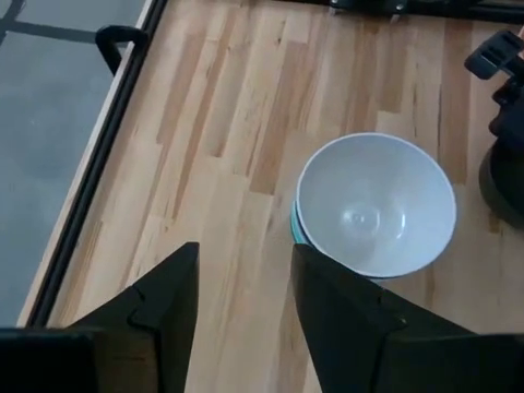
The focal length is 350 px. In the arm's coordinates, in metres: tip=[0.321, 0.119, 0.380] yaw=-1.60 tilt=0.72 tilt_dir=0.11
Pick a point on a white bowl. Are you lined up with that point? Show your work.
White bowl: pixel (376, 197)
Where the gripper would land if lowered straight down: (264, 317)
Offset right in the picture ≈ 0.129 m
Offset up in the picture ≈ 0.119 m
Picture right, in the arm's axes = (cos(yaw), sin(yaw)) = (cos(-1.60), sin(-1.60)) = (-0.029, -1.000)
Picture up, in the arm's axes = (-sin(yaw), cos(yaw)) = (1.000, -0.029)
Move = offset right · picture right + offset up · picture up = 0.129 · (-0.029, -1.000) + 0.119 · (1.000, -0.029) = (0.115, -0.132) m
New position = tip + move = (0.321, 0.119) + (0.115, -0.132) = (0.436, -0.013) m
Length of the move = √(0.115² + (-0.132)²) = 0.175 m
Lined up (within 0.02 m)? 0.175 ≥ 0.02, so no
